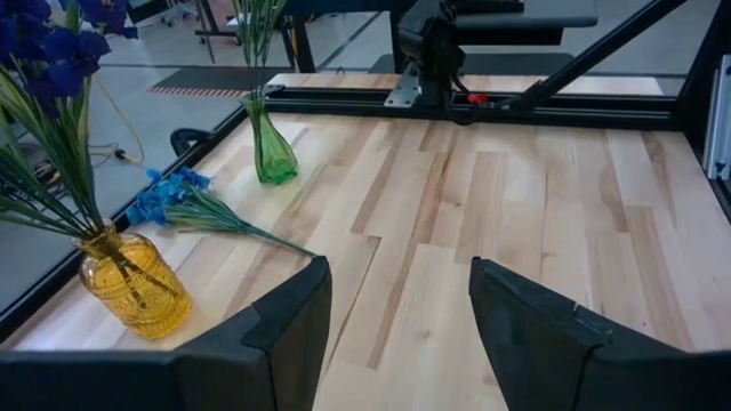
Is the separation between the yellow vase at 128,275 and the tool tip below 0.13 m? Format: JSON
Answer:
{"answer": false}
